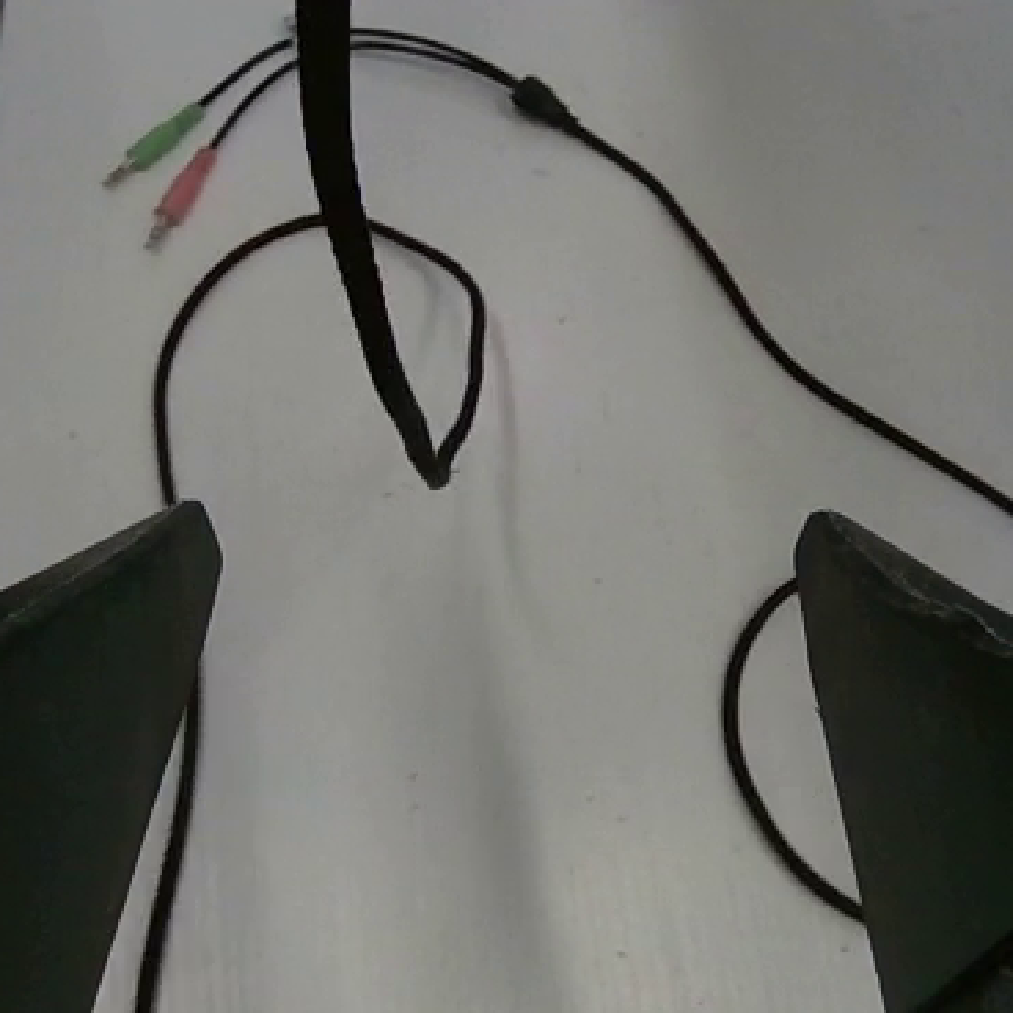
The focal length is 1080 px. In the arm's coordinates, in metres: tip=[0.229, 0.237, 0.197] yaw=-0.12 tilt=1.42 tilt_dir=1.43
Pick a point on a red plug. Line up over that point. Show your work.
Red plug: at (177, 202)
Spot straight below the gripper: (444, 797)
Offset right in the picture ≈ -0.108 m
Offset up in the picture ≈ 0.200 m
Picture right, in the arm's axes = (cos(yaw), sin(yaw)) = (cos(-0.12), sin(-0.12)) = (0.993, -0.120)
Picture up, in the arm's axes = (-sin(yaw), cos(yaw)) = (0.120, 0.993)
Move = offset right × picture right + offset up × picture up = -0.108 × (0.993, -0.120) + 0.200 × (0.120, 0.993) = (-0.083, 0.212) m
Target = tip + move = (0.229, 0.237) + (-0.083, 0.212) = (0.146, 0.449) m
Length of the move = √((-0.083)² + 0.212²) = 0.228 m
Lined up to begin with (within 0.02 m)? 0.228 ≥ 0.02, so no
